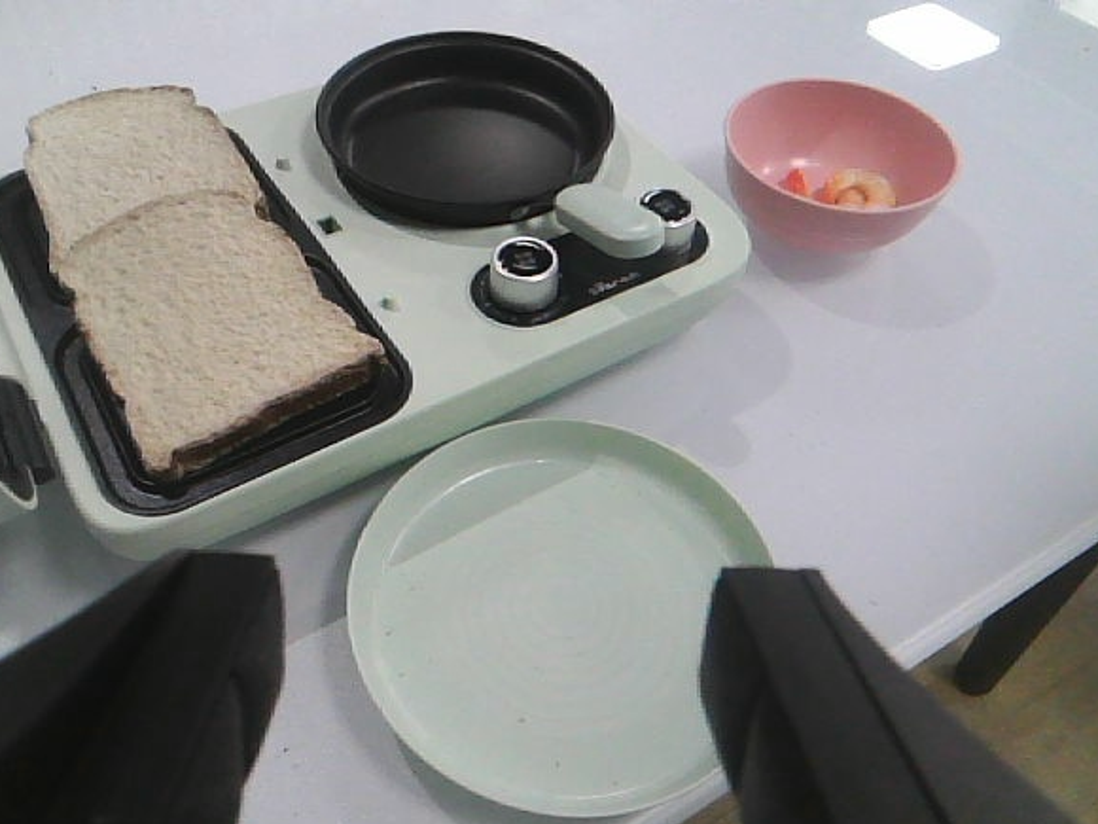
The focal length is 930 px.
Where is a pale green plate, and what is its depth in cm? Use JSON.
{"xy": [532, 573], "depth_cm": 41.4}
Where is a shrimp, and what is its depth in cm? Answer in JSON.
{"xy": [856, 188], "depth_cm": 57.5}
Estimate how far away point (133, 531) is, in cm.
36.3
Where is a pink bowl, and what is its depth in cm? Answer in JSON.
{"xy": [818, 127], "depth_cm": 59.5}
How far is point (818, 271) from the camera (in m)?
0.559
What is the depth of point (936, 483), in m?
0.460
